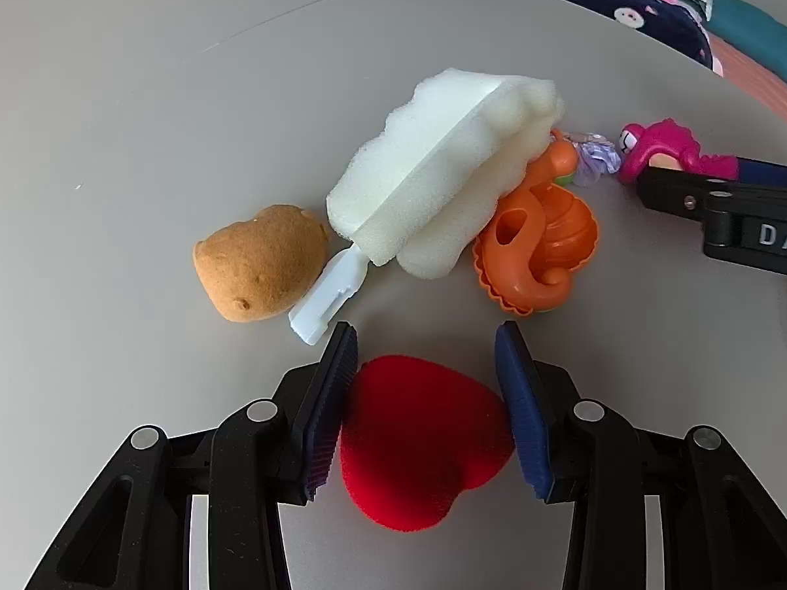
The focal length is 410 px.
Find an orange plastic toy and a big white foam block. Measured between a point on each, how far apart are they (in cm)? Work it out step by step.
Orange plastic toy: at (531, 246), depth ~ 12.8 cm
Big white foam block: at (439, 174), depth ~ 10.9 cm
Offset in the image plane ~ 3.6 cm
Depth offset = 12.8 - 10.9 = 1.9 cm
Distance = sqrt(offset in the image plane**2 + depth offset**2) = sqrt(3.6**2 + 1.9**2) = 4.1 cm
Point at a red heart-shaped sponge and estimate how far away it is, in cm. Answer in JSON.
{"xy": [420, 449], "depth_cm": 8.7}
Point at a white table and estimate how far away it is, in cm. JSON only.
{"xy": [99, 155], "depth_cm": 17.7}
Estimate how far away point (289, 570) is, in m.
0.082
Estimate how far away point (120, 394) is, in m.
0.105
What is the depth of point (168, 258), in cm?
14.1
